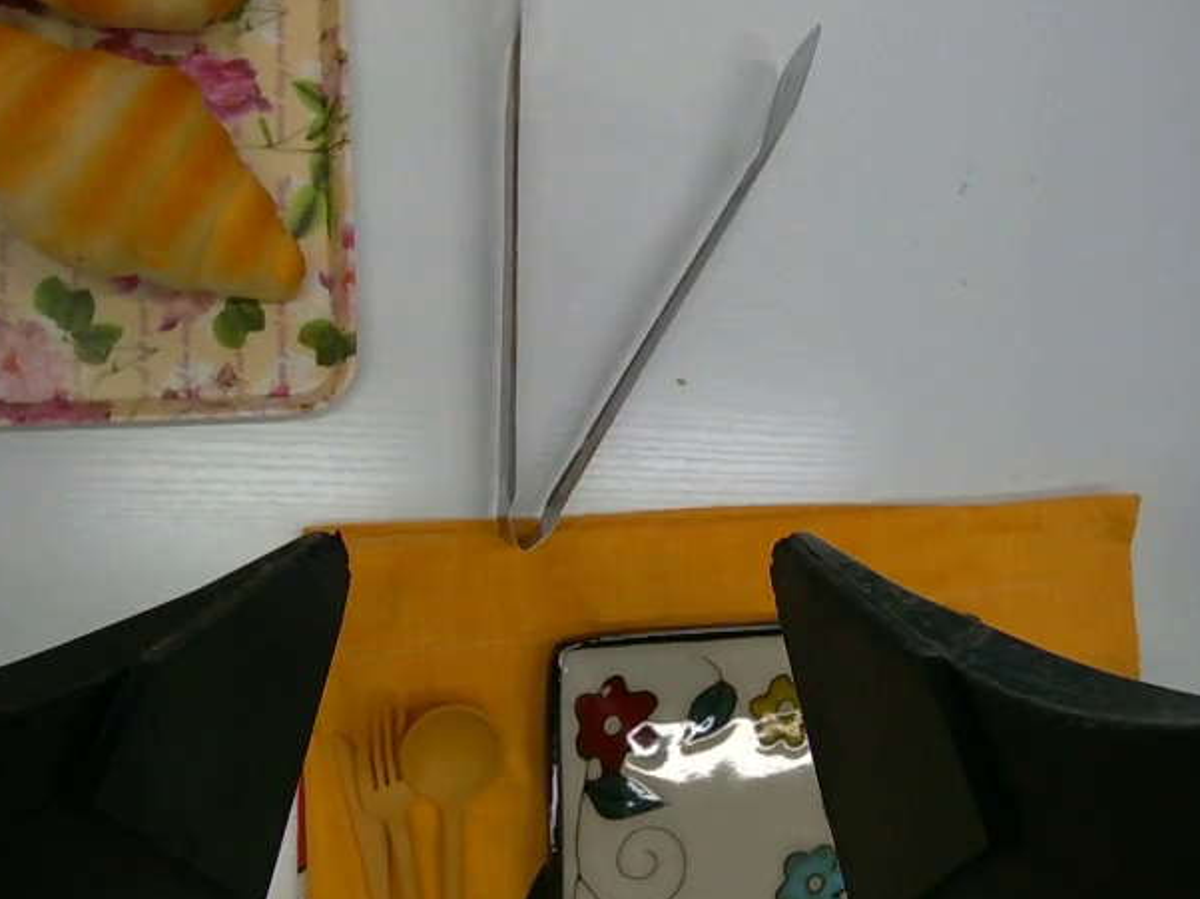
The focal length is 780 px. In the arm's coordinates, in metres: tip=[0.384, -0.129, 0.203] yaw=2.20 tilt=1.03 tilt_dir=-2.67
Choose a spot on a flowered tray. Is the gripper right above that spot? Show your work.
Flowered tray: pixel (246, 361)
Where the gripper would land: (469, 543)
Error right in the image ≈ -0.090 m
Error up in the image ≈ 0.073 m
Image right, in the arm's axes = (cos(yaw), sin(yaw)) = (cos(2.20), sin(2.20)) = (-0.589, 0.808)
Image up, in the arm's axes = (-sin(yaw), cos(yaw)) = (-0.808, -0.589)
Move = error right · image right + error up · image up = -0.090 · (-0.589, 0.808) + 0.073 · (-0.808, -0.589) = (-0.006, -0.116) m
Goal = tip + move = (0.384, -0.129) + (-0.006, -0.116) = (0.378, -0.245) m
Distance to move = √((-0.006)² + (-0.116)²) = 0.116 m
Lined up (within 0.02 m)? 0.116 ≥ 0.02, so no
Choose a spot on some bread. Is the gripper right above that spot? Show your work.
Bread: pixel (114, 156)
Where the gripper would land: (469, 543)
Error right in the image ≈ -0.124 m
Error up in the image ≈ 0.129 m
Image right, in the arm's axes = (cos(yaw), sin(yaw)) = (cos(2.20), sin(2.20)) = (-0.589, 0.808)
Image up, in the arm's axes = (-sin(yaw), cos(yaw)) = (-0.808, -0.589)
Move = error right · image right + error up · image up = -0.124 · (-0.589, 0.808) + 0.129 · (-0.808, -0.589) = (-0.031, -0.176) m
Goal = tip + move = (0.384, -0.129) + (-0.031, -0.176) = (0.353, -0.305) m
Distance to move = √((-0.031)² + (-0.176)²) = 0.179 m
Lined up (within 0.02 m)? 0.179 ≥ 0.02, so no
